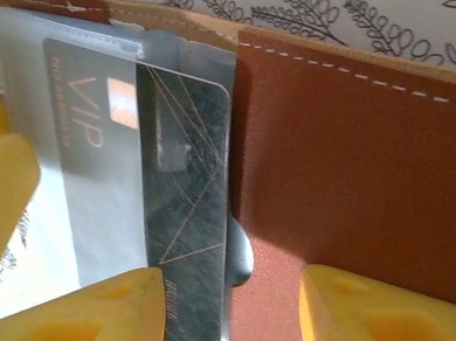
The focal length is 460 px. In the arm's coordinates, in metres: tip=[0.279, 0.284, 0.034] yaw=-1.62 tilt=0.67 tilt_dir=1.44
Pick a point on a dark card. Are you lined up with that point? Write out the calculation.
Dark card: pixel (188, 207)
Where the gripper would land, going straight down: (260, 259)
Gap right in the picture ~ -0.017 m
Gap up in the picture ~ 0.009 m
Picture right, in the arm's axes = (cos(yaw), sin(yaw)) = (cos(-1.62), sin(-1.62)) = (-0.049, -0.999)
Picture up, in the arm's axes = (-sin(yaw), cos(yaw)) = (0.999, -0.049)
Move = gap right * picture right + gap up * picture up = -0.017 * (-0.049, -0.999) + 0.009 * (0.999, -0.049) = (0.010, 0.017) m
Target = tip + move = (0.279, 0.284) + (0.010, 0.017) = (0.289, 0.301) m
Length of the move = sqrt(0.010**2 + 0.017**2) = 0.01972 m
Lined up (within 0.02 m)? 0.01972 < 0.02, so yes
